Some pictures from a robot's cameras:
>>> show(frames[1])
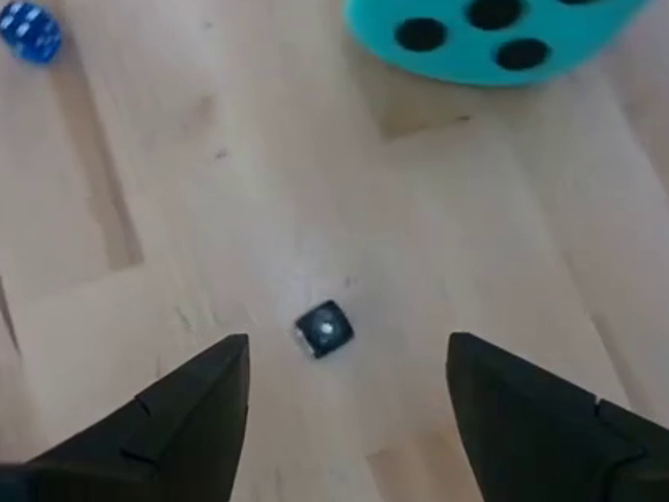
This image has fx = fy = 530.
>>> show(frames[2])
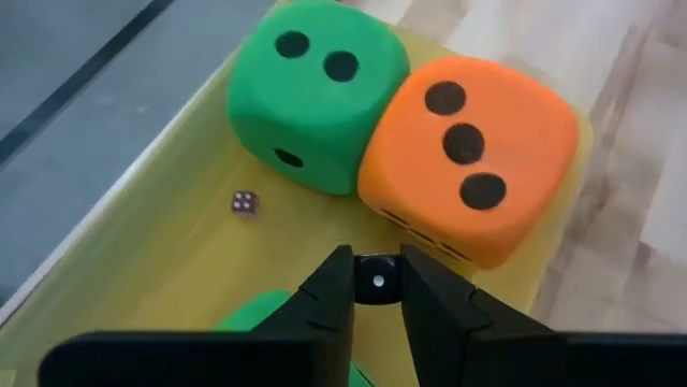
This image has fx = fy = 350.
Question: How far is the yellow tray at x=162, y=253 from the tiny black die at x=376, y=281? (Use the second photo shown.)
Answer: Approx. 0.177 metres

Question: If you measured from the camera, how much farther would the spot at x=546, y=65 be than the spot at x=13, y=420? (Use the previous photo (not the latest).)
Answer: Approx. 0.023 metres

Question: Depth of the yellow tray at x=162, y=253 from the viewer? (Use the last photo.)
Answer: Approx. 0.222 metres

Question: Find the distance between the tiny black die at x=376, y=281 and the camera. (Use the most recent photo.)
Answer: Approx. 0.099 metres

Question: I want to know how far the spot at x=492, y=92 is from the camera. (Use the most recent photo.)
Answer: Approx. 0.153 metres

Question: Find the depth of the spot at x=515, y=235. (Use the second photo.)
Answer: Approx. 0.140 metres

